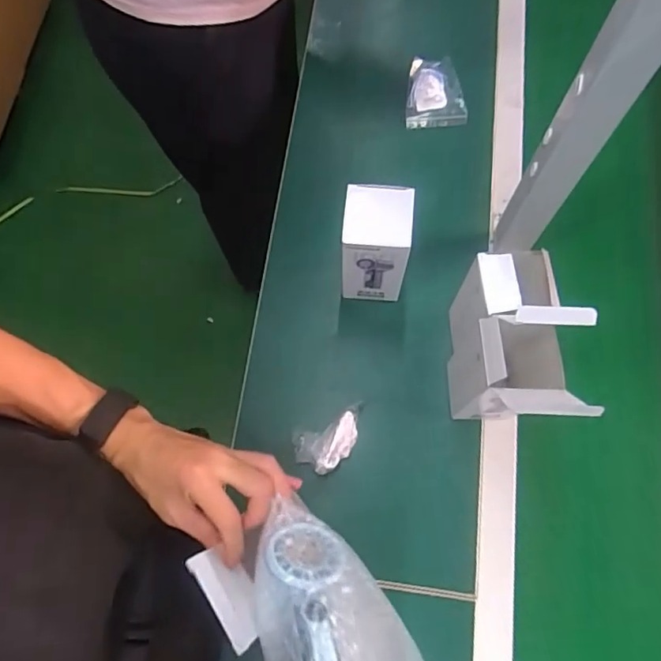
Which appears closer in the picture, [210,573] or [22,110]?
[210,573]

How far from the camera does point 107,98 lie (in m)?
1.638

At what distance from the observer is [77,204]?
5.220 ft

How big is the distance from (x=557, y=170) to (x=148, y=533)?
0.510 meters

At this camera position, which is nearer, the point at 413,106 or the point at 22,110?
the point at 413,106

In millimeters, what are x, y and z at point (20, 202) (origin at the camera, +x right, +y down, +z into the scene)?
(-903, -373, 1557)

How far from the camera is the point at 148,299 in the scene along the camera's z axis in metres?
1.475

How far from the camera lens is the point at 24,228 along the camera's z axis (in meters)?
1.512

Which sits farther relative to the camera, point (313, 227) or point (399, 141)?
point (313, 227)

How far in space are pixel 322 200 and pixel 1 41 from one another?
110.4cm

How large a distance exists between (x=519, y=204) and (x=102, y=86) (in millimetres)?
1466

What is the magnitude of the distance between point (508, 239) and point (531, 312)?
212 millimetres

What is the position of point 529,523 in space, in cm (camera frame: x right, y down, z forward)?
(27.9, 27.1, 76.9)

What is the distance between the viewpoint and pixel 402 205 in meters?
0.577

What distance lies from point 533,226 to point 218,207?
0.596m

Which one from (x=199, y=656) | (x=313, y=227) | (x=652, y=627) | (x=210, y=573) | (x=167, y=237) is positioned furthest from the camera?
(x=167, y=237)

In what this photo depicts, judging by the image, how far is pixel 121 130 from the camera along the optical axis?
5.593 ft

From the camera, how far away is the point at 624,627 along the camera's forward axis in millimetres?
665

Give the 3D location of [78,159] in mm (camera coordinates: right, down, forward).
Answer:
(-820, -559, 1745)

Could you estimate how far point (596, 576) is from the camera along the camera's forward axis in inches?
27.88

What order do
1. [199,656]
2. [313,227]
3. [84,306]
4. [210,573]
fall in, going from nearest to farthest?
[210,573], [199,656], [313,227], [84,306]

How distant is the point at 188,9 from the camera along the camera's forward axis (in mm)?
658

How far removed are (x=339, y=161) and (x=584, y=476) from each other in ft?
2.148
